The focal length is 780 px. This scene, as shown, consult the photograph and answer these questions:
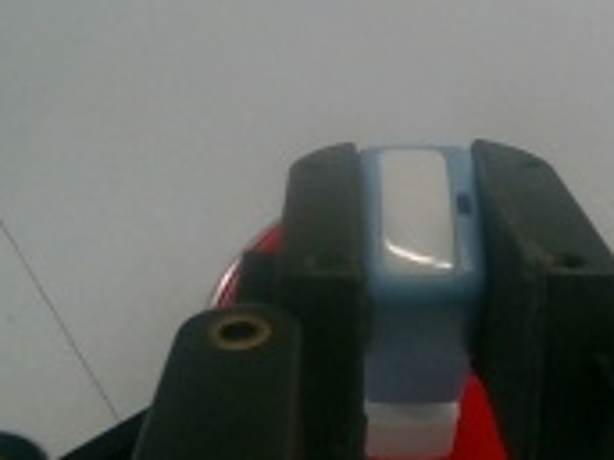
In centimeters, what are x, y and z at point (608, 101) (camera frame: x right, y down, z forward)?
(7.6, -3.2, 18.9)

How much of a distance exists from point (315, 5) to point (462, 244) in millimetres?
147

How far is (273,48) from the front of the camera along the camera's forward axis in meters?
0.209

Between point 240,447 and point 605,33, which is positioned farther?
point 605,33

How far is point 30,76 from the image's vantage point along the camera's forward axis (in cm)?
21.0

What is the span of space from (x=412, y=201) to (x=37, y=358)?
100 millimetres

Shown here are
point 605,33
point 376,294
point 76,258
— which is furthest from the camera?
point 605,33

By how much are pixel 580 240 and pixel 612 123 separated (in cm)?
12.0

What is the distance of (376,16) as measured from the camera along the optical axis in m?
0.214

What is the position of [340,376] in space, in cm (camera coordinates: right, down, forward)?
(0.4, 1.4, 7.8)

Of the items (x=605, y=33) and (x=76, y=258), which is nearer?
(x=76, y=258)

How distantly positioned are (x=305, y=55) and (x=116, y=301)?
83mm

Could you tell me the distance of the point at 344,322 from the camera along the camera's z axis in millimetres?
77

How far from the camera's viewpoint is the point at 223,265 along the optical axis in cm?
17.1

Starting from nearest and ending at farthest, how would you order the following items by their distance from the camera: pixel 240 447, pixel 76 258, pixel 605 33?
pixel 240 447
pixel 76 258
pixel 605 33

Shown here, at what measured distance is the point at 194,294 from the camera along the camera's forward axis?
167mm

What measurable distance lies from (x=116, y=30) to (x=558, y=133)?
0.125 metres

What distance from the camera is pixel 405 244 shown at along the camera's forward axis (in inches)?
3.50

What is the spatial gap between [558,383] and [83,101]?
0.521 feet

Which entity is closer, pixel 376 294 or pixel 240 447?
pixel 240 447

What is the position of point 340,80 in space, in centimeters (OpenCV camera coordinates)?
(0.9, -3.9, 20.0)

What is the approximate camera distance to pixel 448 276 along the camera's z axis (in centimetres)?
8.7

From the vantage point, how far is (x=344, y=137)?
0.189 m
